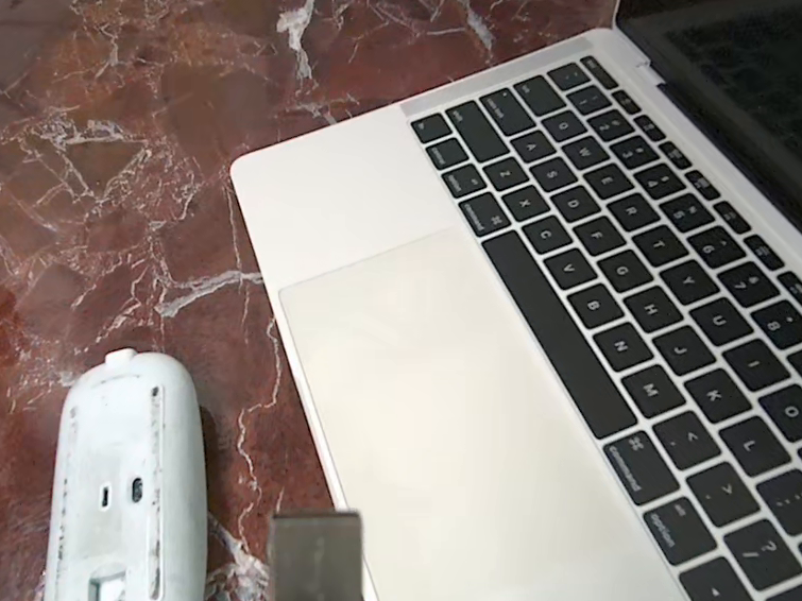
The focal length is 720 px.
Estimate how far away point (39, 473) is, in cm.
28.9
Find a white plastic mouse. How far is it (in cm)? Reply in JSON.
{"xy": [128, 542], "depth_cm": 23.8}
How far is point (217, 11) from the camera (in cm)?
46.6
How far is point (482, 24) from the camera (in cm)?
41.2
